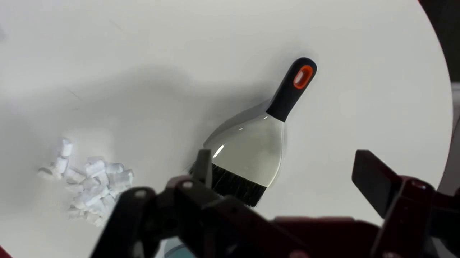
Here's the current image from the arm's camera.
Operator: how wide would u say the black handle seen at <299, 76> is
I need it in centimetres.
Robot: About 3.5 centimetres, judging by the image.
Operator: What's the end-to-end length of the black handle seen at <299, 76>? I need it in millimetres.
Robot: It measures roughly 98 millimetres.
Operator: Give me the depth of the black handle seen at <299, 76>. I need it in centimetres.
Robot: The depth is 38.7 centimetres.
